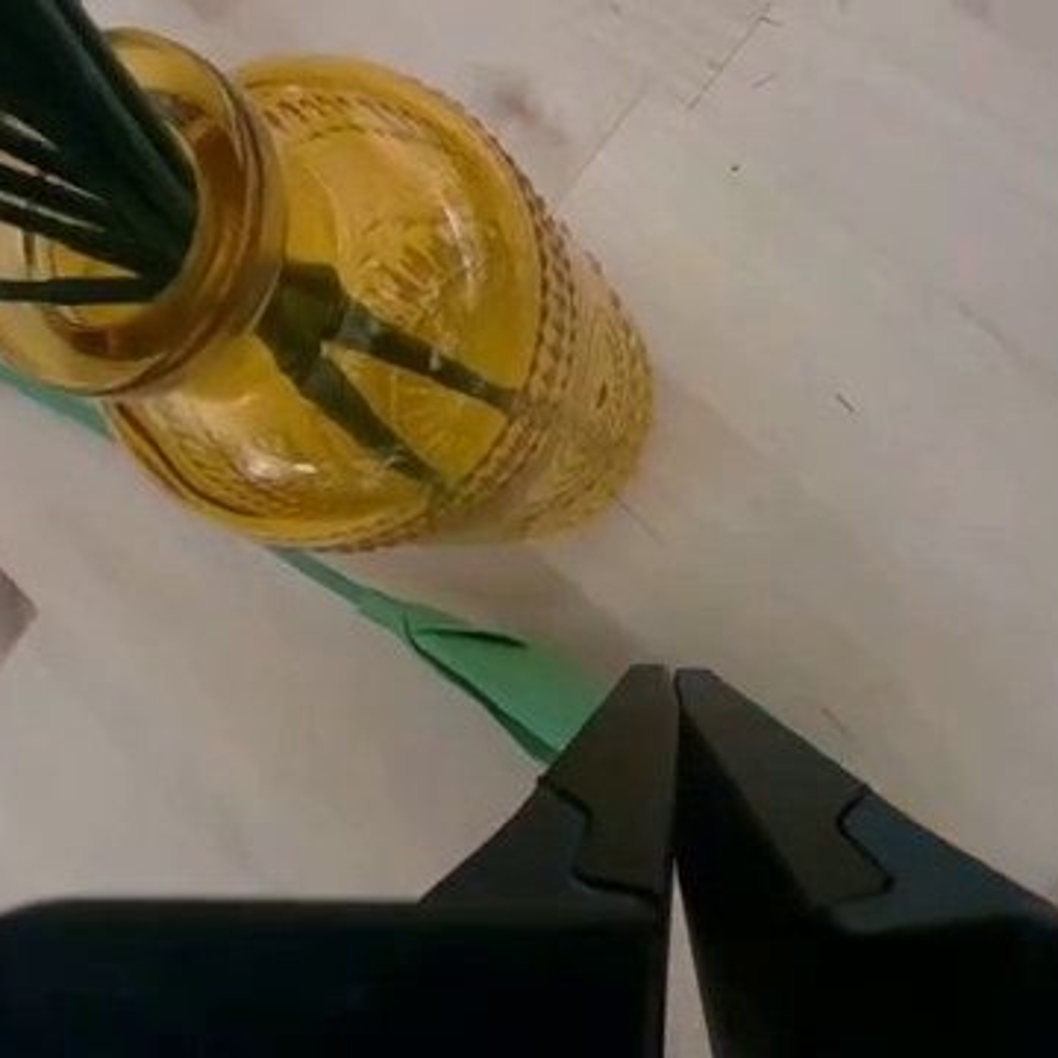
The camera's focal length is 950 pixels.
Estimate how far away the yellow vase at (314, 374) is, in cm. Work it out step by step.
Physical size ≈ 5.7 cm
Edges: (243, 531), (441, 98)
Size in the image = √((441 − 243)² + (531 − 98)²) = 476 px
Depth = focal length × physical size ÷ size in the image = 950 × 5.7 ÷ 476 = 11.4 cm
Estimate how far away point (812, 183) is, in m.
0.191
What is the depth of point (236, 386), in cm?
10.1
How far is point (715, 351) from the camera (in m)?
0.196
